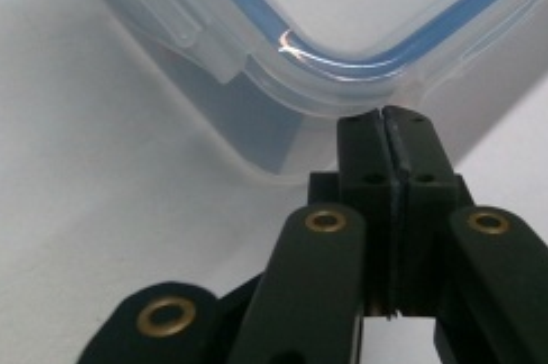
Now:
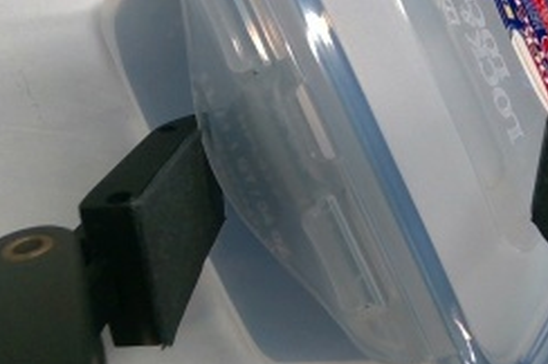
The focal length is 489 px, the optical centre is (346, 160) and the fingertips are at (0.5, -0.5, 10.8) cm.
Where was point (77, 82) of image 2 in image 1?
[62, 3]
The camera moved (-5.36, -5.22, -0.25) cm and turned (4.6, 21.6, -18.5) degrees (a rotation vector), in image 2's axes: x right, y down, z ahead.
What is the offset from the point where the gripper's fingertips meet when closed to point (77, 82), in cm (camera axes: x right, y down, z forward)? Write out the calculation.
Same point in image 1: (62, 3)
Lens distortion: small
Without the rotation = (62, 3) rotated by (-4.6, -21.6, 18.5) degrees = (-157, -142)
Shift in x = -157 - 77 = -234 px
Pixels from centre = -157 - 346 = -503 px
Depth = (focal length * move right - pixels from centre * move ahead) / shift = (489 * (-5.36) - (-503) * (-0.25)) / (-234) = (-2621.04 - 125.75) / (-234) = -2746.79 / (-234) = 11.7 cm
Right of the camera = (x - centre x) * depth / focal length = (77 - 346) * 11.7 / 489 = -6.4 cm
Down from the camera = (y - centre y) * depth / focal length = (82 - 160) * 11.7 / 489 = -1.9 cm
Offset = (right, down, depth) - fingertips = (-6.4, -1.9, 11.7) - (0.5, -0.5, 10.8) = (-6.9, -1.4, 0.9) cm
If I closed now, would that point be between the fingertips? no
